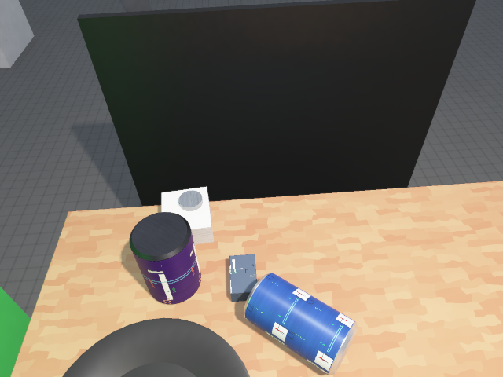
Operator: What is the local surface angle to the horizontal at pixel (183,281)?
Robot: 90°
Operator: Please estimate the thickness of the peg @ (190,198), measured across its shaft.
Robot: 36 mm
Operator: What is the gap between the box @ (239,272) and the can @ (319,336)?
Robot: 5 mm
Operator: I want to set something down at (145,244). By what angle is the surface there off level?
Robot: 0°
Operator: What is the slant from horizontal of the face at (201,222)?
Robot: 0°
